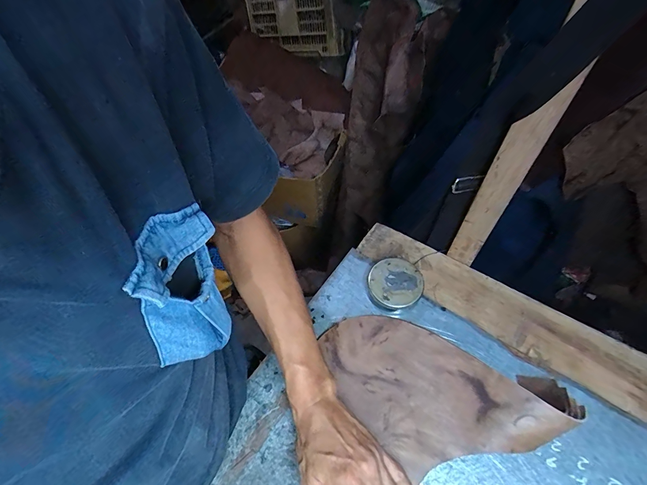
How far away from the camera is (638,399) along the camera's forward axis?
1.284ft

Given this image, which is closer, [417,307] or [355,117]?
[417,307]

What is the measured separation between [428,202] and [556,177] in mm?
453

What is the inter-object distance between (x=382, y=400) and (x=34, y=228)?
0.368 meters

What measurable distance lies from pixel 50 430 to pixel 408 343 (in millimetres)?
353

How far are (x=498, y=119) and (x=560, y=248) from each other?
0.544m

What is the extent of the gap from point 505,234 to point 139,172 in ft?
4.382

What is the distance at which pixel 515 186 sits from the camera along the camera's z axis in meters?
0.381

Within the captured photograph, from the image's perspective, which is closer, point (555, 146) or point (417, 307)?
point (417, 307)

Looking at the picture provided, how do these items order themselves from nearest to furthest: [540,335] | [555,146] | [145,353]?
[145,353] → [540,335] → [555,146]

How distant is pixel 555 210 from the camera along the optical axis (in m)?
1.060

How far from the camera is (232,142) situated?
28.5 cm

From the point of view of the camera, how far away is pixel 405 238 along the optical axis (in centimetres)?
52.7

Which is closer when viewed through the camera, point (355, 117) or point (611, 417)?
point (611, 417)

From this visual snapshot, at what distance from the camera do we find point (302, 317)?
373 mm

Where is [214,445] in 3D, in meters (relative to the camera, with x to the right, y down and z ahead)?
(-0.105, 0.195, 0.314)

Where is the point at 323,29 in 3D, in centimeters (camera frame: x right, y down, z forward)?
(0.1, -90.8, 139.5)

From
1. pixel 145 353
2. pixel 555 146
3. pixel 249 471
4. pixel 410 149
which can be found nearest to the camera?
pixel 145 353

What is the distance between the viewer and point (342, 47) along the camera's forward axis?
1388 millimetres

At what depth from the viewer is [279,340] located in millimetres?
356

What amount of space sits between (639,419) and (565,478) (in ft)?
0.388

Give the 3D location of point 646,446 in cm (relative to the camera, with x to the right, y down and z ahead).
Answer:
(35.6, 22.4, 36.0)

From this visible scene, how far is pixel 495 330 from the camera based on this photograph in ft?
1.447
